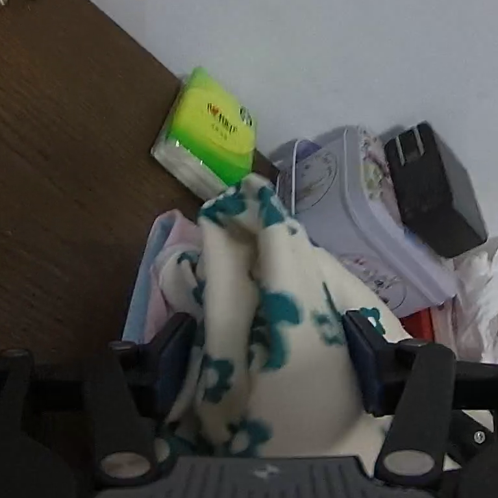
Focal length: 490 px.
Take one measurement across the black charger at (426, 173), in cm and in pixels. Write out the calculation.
Actual size ≈ 7.6 cm
Opposite edges: (410, 127), (455, 256)
Size in the image = √((455 - 410)² + (256 - 127)²) = 137 px
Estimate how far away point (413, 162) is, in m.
0.251
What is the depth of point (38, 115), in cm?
16.2
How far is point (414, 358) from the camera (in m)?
0.099
